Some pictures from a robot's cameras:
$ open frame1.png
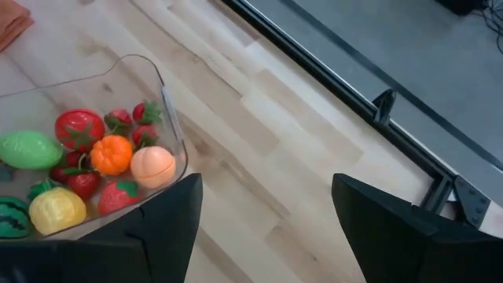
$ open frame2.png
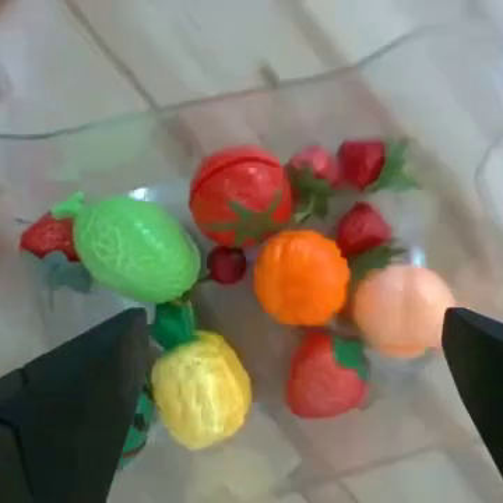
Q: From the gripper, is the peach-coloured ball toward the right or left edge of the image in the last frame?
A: right
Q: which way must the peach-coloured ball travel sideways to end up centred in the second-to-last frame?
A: right
